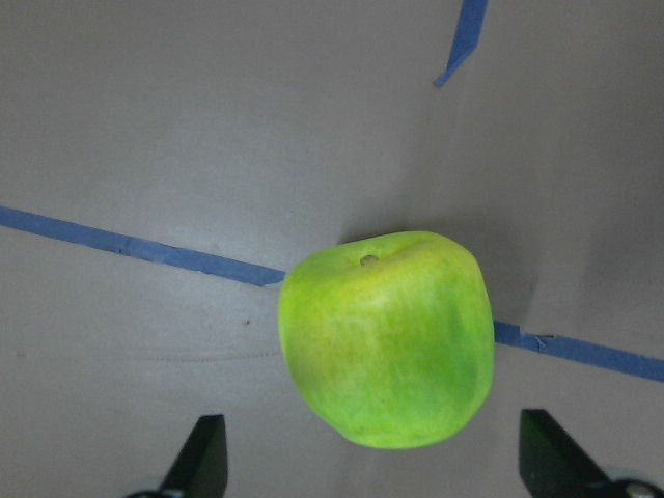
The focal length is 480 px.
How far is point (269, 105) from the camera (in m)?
0.214
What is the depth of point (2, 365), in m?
0.260
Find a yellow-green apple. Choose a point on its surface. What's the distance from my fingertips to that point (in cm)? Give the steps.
Where the fingertips would meet: at (369, 422), depth ≈ 16.0 cm
Yellow-green apple: at (384, 336), depth ≈ 15.5 cm
Ahead = object depth − fingertip depth = 15.5 − 16.0 = -0.5 cm
Right of the fingertips ≈ 0.4 cm
Down from the fingertips ≈ -3.0 cm
Total distance = √(ahead² + right² + down²) = √((-0.5)² + 0.4² + (-3.0)²) = 3.1 cm
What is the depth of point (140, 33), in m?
0.217
